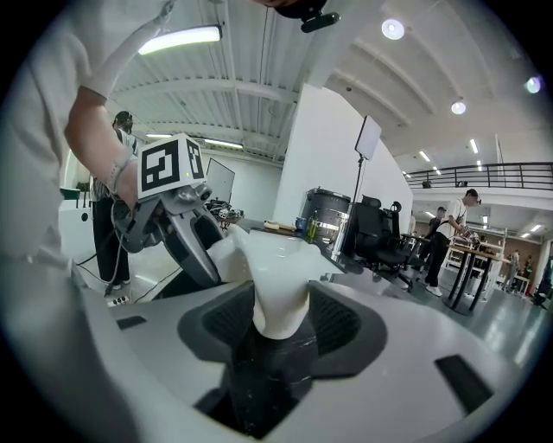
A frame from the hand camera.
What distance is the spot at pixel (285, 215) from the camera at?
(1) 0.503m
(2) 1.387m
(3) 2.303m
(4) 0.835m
(2) 1.387m
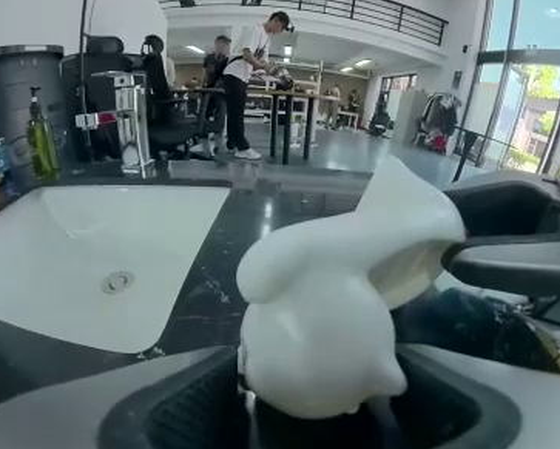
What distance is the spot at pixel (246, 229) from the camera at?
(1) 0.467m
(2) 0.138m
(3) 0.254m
(3) 0.254m
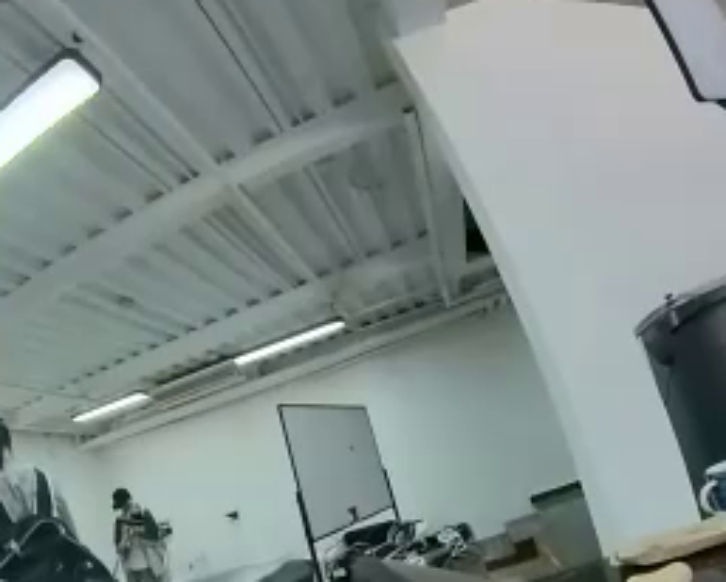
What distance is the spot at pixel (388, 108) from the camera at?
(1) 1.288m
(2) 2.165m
(2) 2.165m
